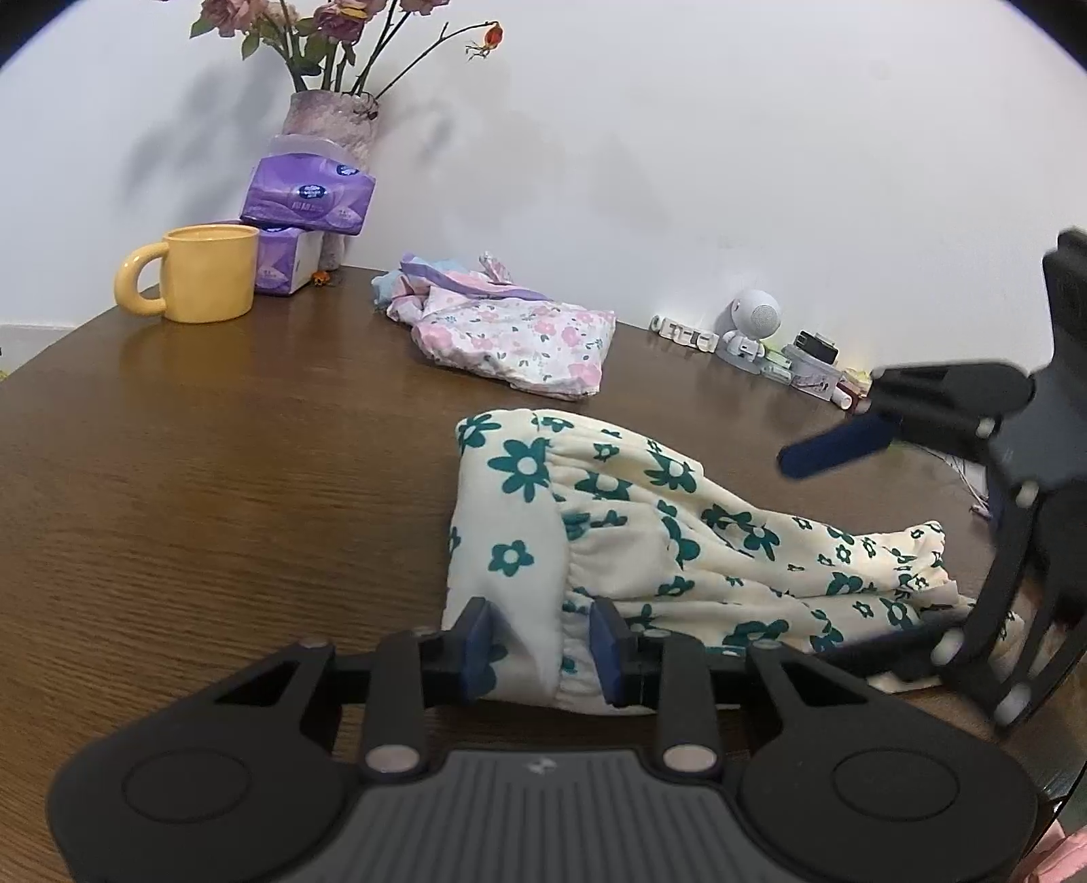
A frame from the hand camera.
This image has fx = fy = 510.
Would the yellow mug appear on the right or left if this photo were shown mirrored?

right

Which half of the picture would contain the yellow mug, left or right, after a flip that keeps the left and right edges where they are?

left

